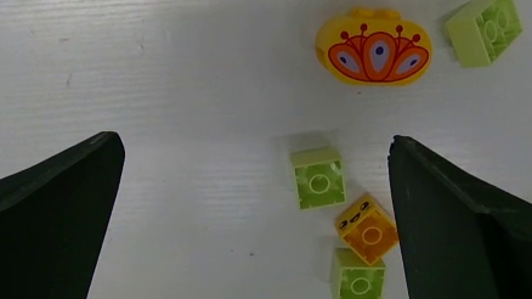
From the wrist camera's view, toward which side should the green lego at (484, 27) be moved to get in line with the gripper?
a. left
b. right
-> a
The green brick at (357, 282) is fixed in place; which horizontal direction should the green lego at (484, 27) be shifted to reach it?
a. left
b. right
-> a
If the camera-carrying gripper advances 90 millimetres, do the fingertips stop short of the point even with the green lego at (484, 27)?
a. No
b. Yes
-> b
Does the gripper overshoot the green brick at (357, 282) with its fingertips when it advances 48 millimetres in its pointing direction?
a. No
b. Yes
-> b
